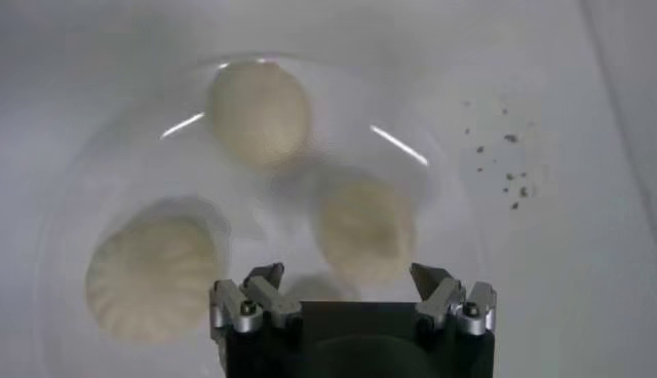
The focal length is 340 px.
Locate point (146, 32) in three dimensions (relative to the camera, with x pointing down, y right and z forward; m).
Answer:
(-0.130, -0.154, 0.275)

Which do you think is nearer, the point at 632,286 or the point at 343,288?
the point at 343,288

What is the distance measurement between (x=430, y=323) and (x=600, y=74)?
0.37 metres

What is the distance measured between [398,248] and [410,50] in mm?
186

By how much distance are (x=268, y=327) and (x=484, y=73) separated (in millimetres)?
311

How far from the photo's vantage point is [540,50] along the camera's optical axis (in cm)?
34.9

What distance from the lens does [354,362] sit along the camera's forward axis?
0.12m

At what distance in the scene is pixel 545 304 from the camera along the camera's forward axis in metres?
0.30

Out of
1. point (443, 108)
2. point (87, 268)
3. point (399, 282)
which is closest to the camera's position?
point (87, 268)

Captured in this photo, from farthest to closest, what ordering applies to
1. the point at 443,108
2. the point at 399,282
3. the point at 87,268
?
1. the point at 443,108
2. the point at 399,282
3. the point at 87,268

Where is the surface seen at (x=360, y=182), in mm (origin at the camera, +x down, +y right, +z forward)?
(-7, 24, 284)

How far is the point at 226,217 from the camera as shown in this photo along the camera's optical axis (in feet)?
0.85

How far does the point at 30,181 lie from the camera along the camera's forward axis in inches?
9.46

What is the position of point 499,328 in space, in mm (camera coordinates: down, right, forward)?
(119, 145, 289)

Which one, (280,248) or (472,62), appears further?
(472,62)

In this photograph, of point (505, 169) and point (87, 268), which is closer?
point (87, 268)

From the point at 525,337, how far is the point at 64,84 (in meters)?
0.43

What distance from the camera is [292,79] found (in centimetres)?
27.2

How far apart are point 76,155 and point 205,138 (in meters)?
0.10

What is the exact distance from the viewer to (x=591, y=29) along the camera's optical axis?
364 mm

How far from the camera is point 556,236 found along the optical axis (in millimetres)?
315

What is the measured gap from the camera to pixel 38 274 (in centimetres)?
23.2

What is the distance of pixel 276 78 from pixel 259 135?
0.154 ft
